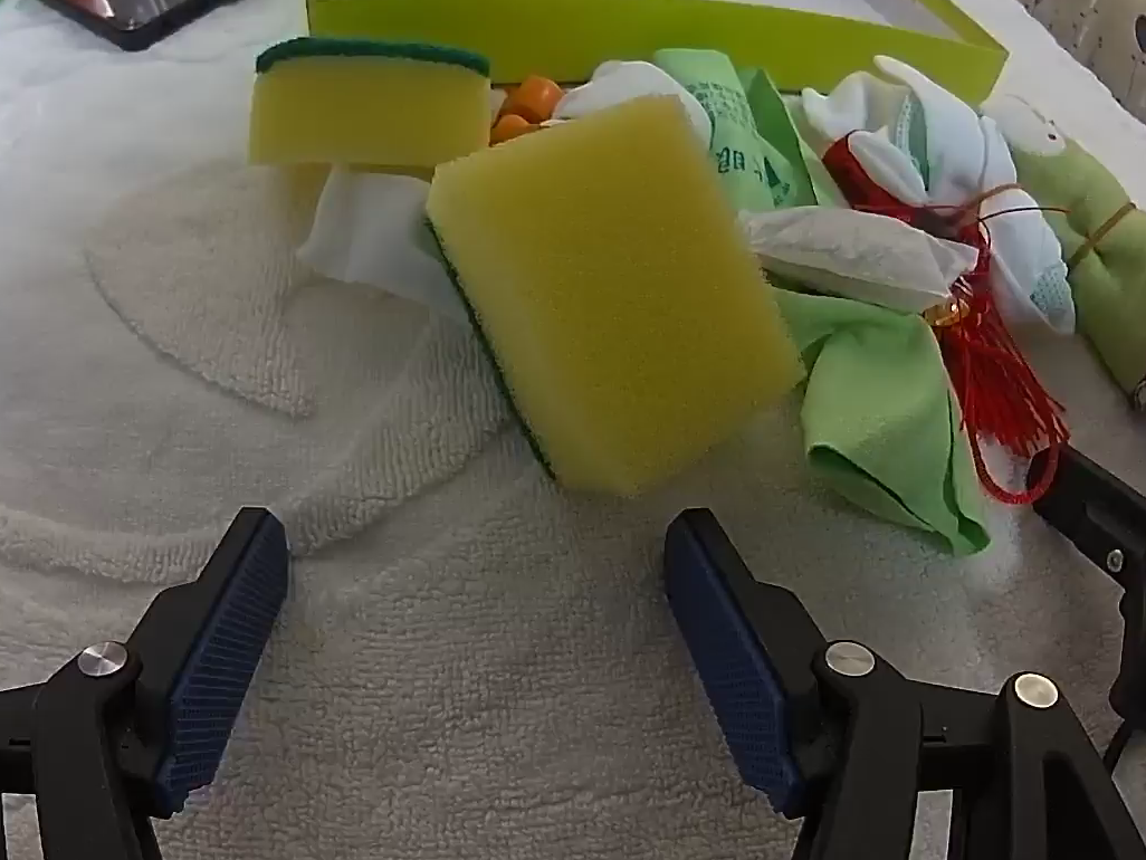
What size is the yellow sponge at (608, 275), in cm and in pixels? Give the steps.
Real size ≈ 6.0 cm
Edge pixels: (541, 129), (693, 460)
Size in the image = sqrt((693 - 541)^2 + (460 - 129)^2) = 364 px
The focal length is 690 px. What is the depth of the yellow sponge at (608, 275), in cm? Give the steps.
Depth = focal length * real size / size in the image = 690 * 6.0 / 364 = 11.4 cm
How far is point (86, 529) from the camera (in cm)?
11.6
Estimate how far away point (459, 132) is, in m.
0.148
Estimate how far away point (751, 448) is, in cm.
13.2
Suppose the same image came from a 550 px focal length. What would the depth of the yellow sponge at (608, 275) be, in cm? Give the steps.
Depth = focal length * real size / size in the image = 550 * 6.0 / 364 = 9.1 cm
